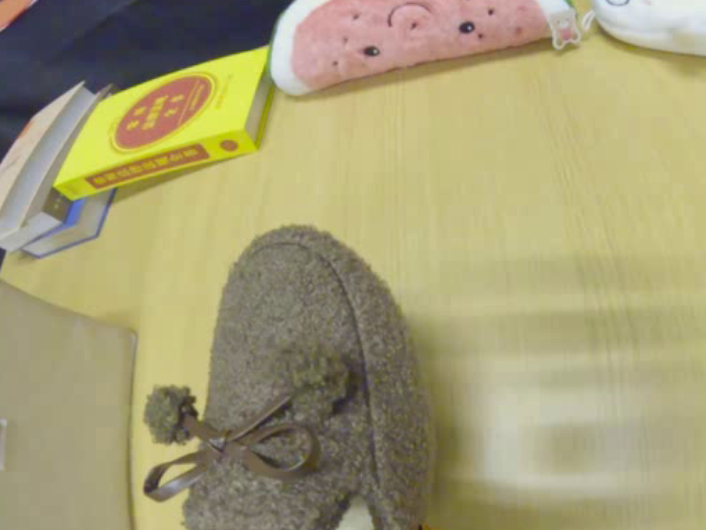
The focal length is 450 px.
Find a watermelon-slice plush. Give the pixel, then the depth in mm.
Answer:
(422, 15), 341 mm

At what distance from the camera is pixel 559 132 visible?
0.324 m

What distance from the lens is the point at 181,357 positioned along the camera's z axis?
0.352 metres

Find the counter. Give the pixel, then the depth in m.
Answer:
(670, 246), 0.247 m

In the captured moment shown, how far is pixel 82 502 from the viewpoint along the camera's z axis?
257 mm

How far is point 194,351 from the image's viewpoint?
1.146 feet

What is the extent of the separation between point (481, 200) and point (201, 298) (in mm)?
247

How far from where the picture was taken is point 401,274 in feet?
1.024

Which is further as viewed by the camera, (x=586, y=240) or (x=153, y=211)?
(x=153, y=211)

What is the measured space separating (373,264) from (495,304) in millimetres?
95

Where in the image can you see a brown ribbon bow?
(233,452)

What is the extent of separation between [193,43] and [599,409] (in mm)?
824

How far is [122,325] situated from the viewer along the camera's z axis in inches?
15.85

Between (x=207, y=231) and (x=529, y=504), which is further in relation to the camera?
(x=207, y=231)

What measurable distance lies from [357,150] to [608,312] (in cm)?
26.0

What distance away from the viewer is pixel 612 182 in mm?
286

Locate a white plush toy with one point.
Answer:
(692, 10)

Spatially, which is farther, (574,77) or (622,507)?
(574,77)

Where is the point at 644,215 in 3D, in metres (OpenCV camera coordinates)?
(0.199, -0.048, 0.265)

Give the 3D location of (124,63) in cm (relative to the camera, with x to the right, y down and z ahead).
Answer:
(-44.0, -45.1, 66.8)

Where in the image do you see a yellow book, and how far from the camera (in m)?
(169, 122), 0.446 m

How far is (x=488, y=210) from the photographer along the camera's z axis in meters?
0.312

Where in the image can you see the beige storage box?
(39, 440)
